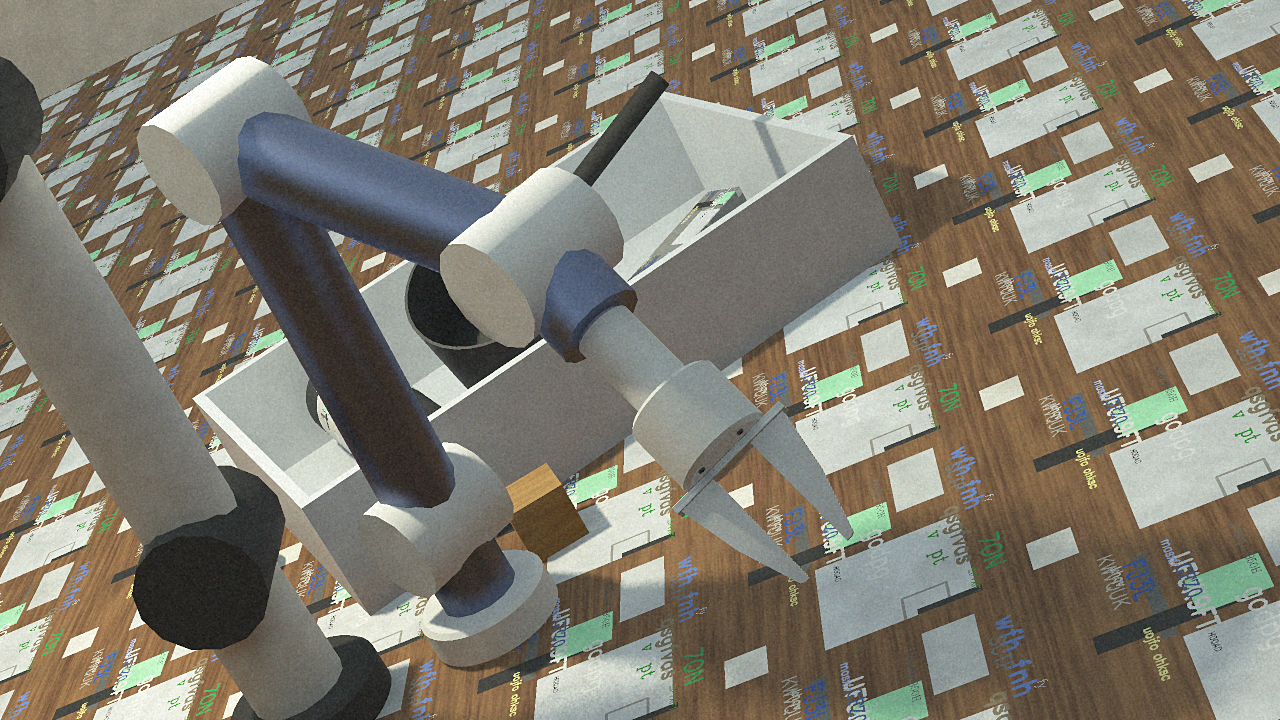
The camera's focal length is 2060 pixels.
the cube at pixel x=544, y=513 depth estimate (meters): 1.71
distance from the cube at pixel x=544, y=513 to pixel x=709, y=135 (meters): 0.59
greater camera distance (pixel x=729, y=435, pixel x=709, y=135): pixel x=709, y=135
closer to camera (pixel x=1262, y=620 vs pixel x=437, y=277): pixel x=1262, y=620
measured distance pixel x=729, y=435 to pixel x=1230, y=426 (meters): 0.39
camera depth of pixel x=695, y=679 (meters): 1.47
